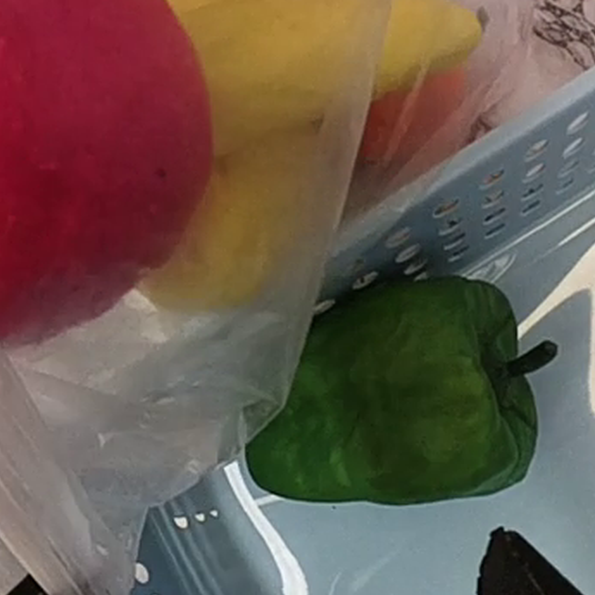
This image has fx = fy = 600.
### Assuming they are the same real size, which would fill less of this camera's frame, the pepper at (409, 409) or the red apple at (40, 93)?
The pepper.

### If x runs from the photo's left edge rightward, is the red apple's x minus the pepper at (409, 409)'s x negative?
Yes.

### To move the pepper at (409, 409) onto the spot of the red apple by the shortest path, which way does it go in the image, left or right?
Left.

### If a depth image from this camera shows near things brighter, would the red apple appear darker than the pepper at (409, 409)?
No.

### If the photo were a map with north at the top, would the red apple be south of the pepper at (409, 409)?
No.

